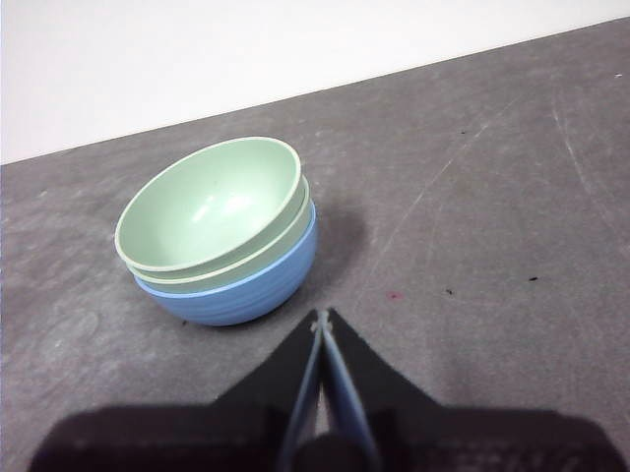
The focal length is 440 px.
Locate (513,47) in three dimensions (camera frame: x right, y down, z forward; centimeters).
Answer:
(28.4, -27.9, 66.6)

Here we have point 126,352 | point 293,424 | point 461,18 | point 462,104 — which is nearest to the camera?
point 293,424

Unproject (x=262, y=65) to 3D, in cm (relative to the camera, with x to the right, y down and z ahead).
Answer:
(-9.8, -27.5, 72.1)

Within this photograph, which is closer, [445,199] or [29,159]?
[445,199]

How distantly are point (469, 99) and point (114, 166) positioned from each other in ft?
1.68

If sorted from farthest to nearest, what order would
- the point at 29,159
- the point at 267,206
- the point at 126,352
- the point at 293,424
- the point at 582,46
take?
1. the point at 29,159
2. the point at 582,46
3. the point at 267,206
4. the point at 126,352
5. the point at 293,424

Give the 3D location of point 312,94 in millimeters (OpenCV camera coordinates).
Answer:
(-17, -229, 726)

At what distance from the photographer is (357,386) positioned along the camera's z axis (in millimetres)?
86

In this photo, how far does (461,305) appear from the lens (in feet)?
0.93

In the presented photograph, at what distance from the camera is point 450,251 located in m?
0.33

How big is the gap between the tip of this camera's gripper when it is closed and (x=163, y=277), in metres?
0.16

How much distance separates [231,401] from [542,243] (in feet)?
0.95

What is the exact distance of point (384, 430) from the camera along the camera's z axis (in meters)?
0.06

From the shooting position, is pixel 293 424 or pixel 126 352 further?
pixel 126 352

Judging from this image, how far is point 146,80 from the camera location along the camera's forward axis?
2.441 feet

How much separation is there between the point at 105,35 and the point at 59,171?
0.23 metres

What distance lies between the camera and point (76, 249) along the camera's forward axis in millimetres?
482

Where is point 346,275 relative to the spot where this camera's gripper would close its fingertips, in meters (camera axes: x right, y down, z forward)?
(0.018, 0.006, 0.203)

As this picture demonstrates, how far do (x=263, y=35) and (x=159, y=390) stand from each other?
0.58 metres

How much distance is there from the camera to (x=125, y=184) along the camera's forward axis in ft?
1.98

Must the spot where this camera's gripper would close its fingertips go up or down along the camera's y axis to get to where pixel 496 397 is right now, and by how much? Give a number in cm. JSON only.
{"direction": "down", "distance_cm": 5.8}

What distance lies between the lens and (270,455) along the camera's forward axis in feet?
0.20

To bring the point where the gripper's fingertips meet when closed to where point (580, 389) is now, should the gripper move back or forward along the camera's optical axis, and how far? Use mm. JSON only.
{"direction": "forward", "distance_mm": 87}

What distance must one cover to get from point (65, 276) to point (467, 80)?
540mm

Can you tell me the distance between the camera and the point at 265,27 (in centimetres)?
68.8

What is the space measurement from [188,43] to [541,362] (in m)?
0.69
